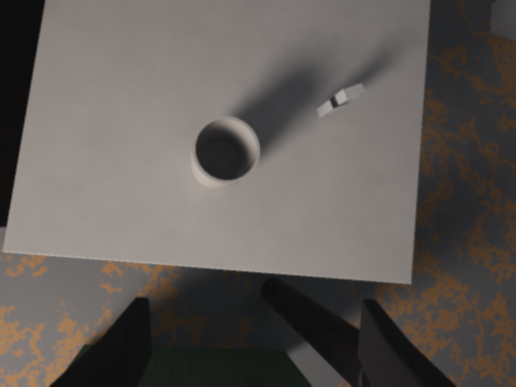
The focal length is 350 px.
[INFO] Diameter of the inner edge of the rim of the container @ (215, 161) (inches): 3
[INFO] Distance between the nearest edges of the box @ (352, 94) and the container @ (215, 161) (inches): 6
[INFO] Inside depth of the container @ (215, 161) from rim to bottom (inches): 4
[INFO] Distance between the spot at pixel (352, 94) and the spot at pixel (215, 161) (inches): 9
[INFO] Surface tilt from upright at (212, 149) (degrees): 90
